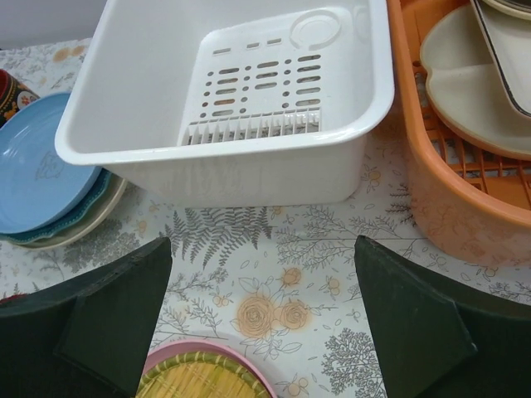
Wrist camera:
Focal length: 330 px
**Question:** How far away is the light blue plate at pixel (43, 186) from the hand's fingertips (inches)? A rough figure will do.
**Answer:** I estimate 15 in.

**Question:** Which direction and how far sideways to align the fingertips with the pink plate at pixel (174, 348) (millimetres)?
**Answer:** Best guess: 90 mm to the left.

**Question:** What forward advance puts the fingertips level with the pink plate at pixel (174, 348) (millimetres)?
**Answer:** It's 15 mm.

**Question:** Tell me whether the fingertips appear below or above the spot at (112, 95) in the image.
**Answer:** The fingertips appear below the spot at (112, 95) in the image.

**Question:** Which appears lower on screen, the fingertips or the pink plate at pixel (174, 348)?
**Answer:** The pink plate at pixel (174, 348) is lower in the 2D image.

